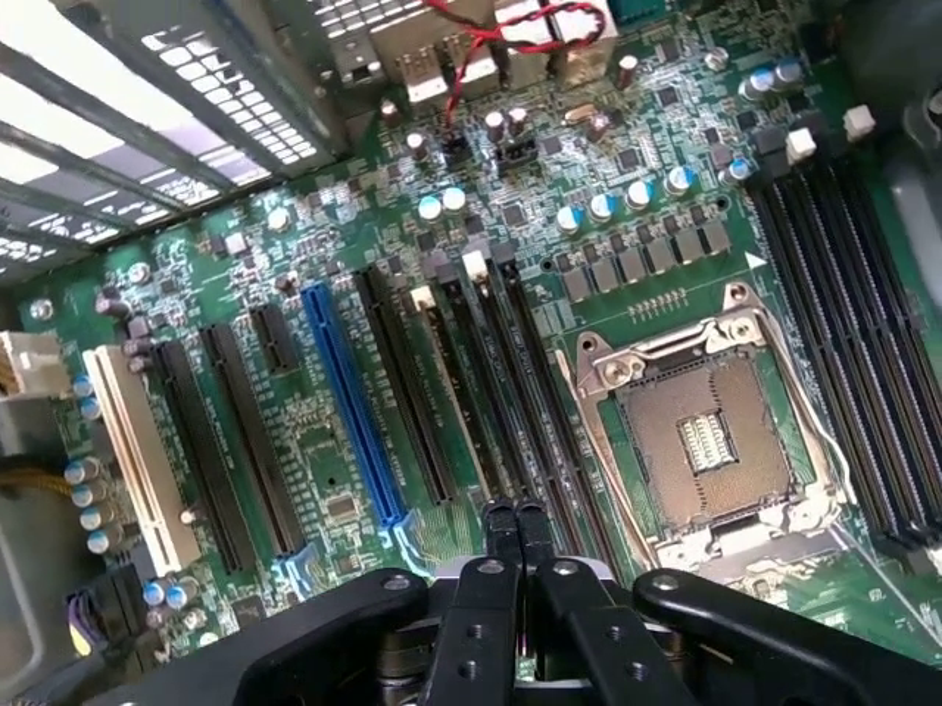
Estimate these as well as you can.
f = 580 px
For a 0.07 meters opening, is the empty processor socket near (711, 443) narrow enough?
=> Yep
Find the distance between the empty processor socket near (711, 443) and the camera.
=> ~0.207 meters
